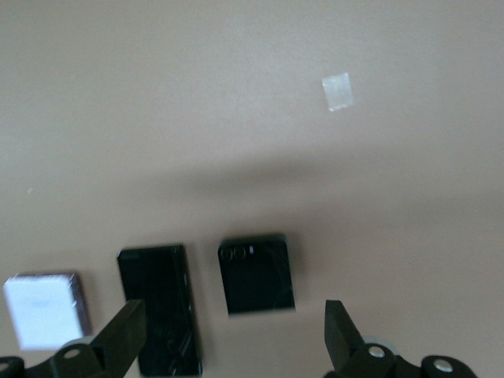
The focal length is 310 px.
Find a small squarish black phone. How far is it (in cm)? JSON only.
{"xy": [257, 276], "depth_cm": 31.2}
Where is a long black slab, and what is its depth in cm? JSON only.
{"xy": [157, 302], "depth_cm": 32.9}
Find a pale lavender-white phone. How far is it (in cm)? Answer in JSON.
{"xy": [43, 309], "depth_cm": 33.2}
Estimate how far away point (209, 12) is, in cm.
27.6
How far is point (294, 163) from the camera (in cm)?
30.2
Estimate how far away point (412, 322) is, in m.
0.33
